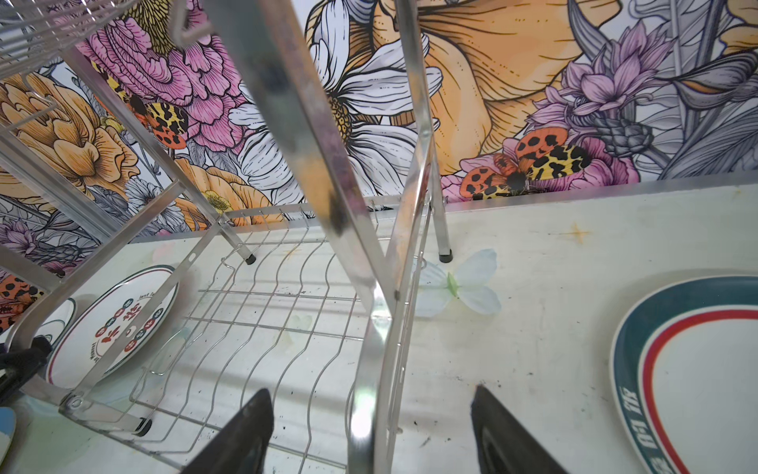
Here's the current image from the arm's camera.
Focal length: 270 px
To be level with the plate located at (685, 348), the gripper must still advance 85 mm.
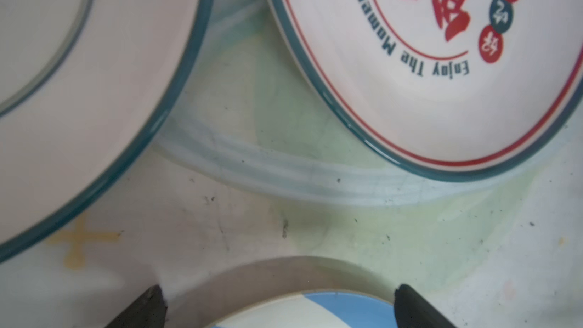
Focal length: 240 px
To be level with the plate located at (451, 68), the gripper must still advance 69 mm.
